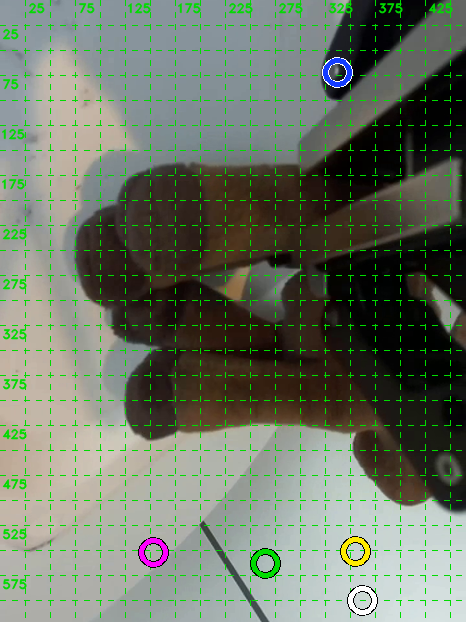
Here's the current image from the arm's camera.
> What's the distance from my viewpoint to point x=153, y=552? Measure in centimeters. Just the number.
52.6
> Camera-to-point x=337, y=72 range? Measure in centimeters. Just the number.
12.0
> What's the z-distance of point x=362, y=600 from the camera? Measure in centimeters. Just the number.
81.8
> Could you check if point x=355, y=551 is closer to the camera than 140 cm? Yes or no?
Yes.
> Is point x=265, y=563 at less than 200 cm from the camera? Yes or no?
Yes.
